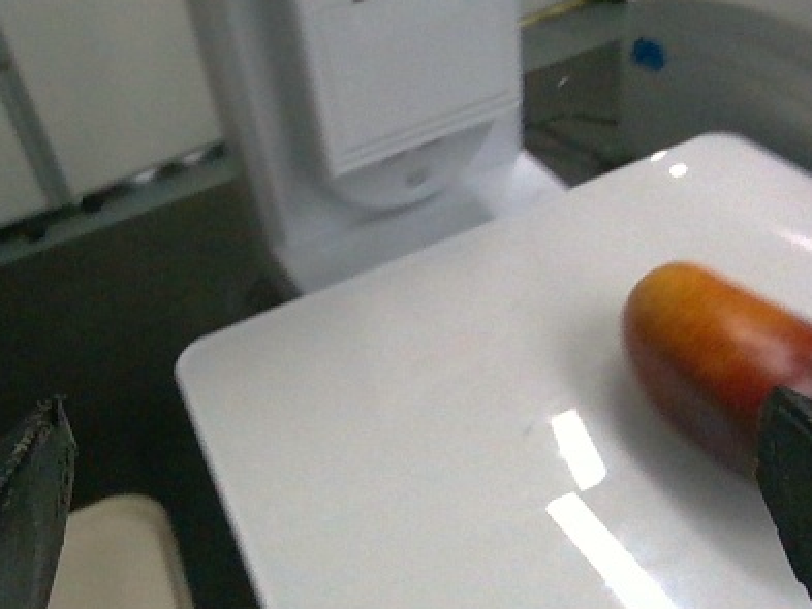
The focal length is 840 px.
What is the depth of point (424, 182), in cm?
51.9
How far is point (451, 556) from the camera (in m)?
0.32
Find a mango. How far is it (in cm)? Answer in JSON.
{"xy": [738, 356], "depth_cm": 30.0}
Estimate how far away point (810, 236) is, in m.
0.42
